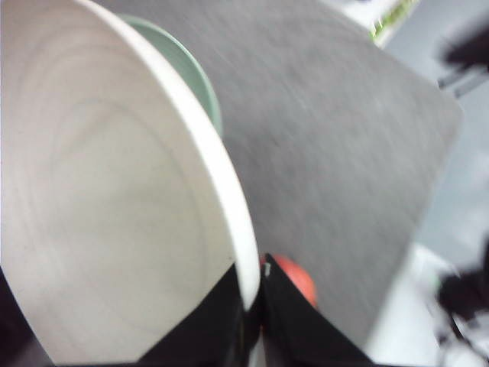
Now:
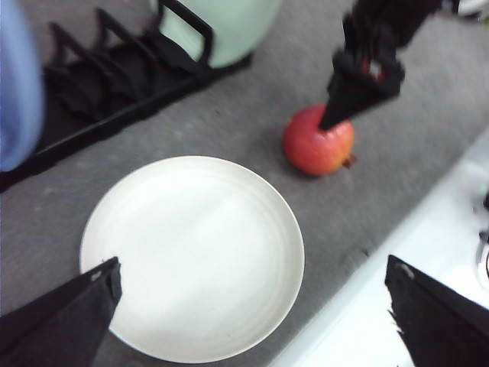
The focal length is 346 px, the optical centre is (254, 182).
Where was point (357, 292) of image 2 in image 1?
out of view
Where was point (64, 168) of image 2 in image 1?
out of view
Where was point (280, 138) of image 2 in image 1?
hidden
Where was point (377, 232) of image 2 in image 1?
out of view
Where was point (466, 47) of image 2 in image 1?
[398, 96]
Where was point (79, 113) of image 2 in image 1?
out of view
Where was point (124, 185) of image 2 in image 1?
out of view
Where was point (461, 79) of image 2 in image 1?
[398, 143]
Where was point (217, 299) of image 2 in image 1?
out of view
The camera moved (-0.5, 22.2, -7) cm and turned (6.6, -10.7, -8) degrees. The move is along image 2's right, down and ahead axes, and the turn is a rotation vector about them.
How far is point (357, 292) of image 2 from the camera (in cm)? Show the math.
Same point in image 1: out of view, so can't triangulate
Estimated depth: about 35.7 cm
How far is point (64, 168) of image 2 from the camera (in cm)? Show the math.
Same point in image 1: out of view, so can't triangulate
Estimated depth: about 36.9 cm
